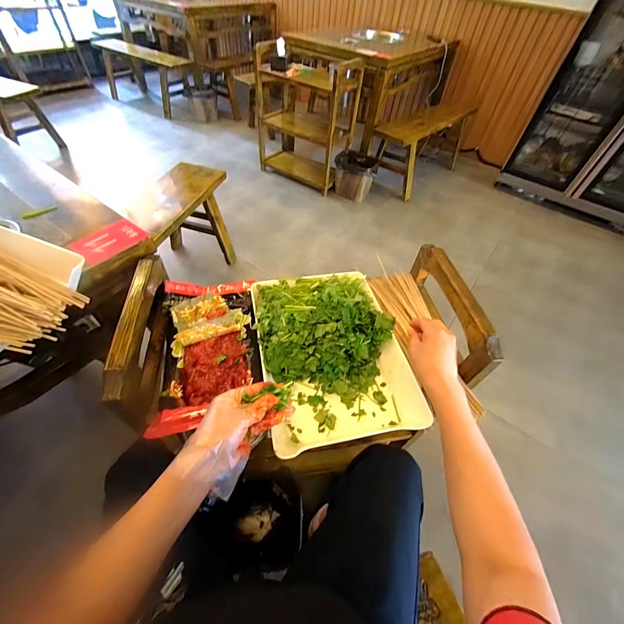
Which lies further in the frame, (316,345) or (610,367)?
(610,367)

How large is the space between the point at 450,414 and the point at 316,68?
2.14 m

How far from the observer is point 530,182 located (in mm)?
1918

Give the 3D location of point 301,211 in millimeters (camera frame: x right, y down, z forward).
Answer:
(-65, -645, 1921)

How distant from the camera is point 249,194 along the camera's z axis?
2060 millimetres

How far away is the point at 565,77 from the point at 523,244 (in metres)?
0.91

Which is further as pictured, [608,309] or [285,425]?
[608,309]

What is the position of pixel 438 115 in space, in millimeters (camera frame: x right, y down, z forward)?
(945, -1466, 2230)

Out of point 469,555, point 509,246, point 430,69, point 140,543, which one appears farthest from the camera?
point 430,69

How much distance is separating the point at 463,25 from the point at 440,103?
43.4 centimetres

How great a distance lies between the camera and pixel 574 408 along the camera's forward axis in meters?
1.01

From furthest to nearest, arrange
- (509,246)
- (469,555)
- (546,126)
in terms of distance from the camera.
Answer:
1. (546,126)
2. (509,246)
3. (469,555)

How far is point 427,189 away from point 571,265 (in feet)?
3.07

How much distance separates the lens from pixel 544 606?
26.8cm

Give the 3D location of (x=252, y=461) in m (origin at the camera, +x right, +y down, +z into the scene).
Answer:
(-0.156, 0.391, 0.782)

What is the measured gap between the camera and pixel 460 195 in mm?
1921

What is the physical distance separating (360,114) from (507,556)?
2115mm

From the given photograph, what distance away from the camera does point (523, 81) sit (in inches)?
77.05

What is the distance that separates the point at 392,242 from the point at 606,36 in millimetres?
1755

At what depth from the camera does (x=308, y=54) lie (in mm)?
1883

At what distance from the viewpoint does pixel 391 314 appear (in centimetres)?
62.3

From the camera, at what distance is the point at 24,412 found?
3.861 feet

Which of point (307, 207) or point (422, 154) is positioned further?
point (422, 154)
